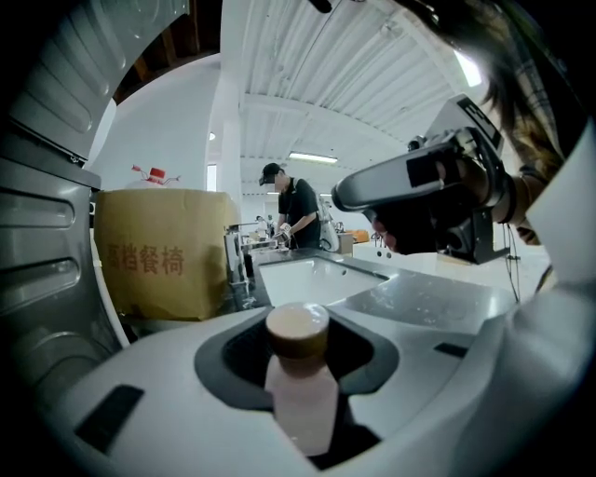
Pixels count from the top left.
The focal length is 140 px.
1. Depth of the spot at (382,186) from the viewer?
8.5 centimetres
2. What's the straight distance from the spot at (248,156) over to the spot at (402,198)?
360.8 centimetres
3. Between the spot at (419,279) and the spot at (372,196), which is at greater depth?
the spot at (419,279)
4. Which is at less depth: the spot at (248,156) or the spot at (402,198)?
the spot at (402,198)
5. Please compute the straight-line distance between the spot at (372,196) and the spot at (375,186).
0.7 centimetres
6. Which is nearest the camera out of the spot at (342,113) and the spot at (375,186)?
the spot at (375,186)
